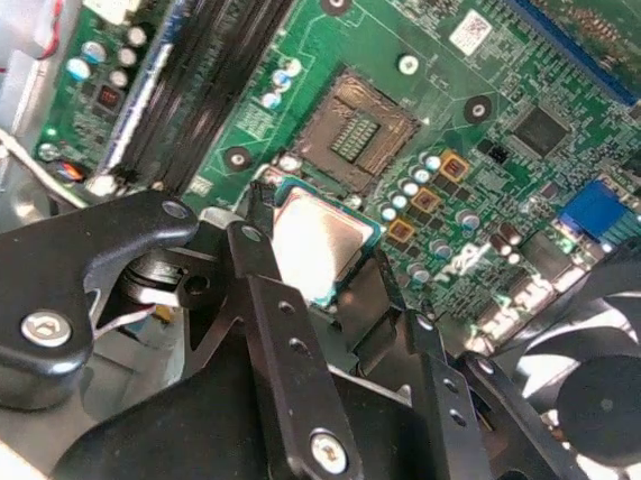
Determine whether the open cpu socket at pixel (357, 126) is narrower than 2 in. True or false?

True.

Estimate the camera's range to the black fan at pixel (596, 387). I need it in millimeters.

147

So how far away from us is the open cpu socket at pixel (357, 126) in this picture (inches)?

7.5

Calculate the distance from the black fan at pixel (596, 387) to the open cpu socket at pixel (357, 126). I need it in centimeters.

13.2

